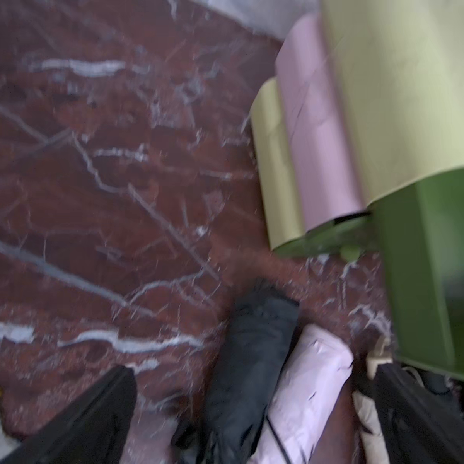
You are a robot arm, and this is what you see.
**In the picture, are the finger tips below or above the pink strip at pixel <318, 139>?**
below

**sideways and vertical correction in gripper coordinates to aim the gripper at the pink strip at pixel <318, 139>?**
5.8 centimeters right, 5.2 centimeters up

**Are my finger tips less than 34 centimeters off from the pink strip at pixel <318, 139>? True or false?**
true

